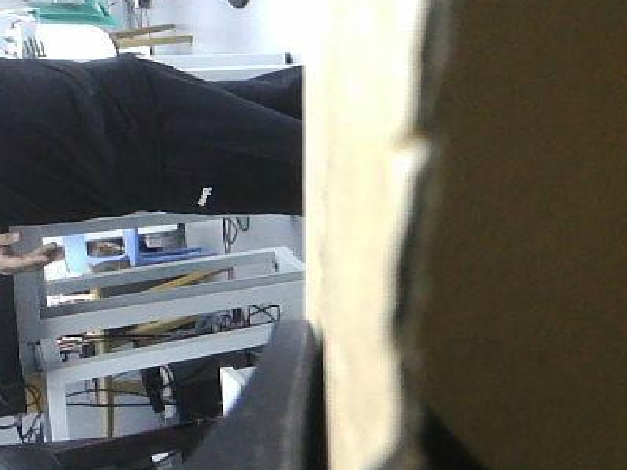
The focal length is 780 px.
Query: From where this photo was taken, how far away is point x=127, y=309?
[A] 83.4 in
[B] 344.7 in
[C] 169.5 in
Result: A
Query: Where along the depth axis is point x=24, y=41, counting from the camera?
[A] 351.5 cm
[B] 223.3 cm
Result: A
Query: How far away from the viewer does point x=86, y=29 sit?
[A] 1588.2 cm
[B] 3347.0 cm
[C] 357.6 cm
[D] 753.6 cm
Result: C
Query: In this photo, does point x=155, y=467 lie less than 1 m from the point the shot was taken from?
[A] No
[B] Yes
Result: A
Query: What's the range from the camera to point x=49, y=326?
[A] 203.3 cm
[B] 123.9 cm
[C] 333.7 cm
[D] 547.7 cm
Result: A
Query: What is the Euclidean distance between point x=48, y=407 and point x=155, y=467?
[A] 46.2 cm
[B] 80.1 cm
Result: A
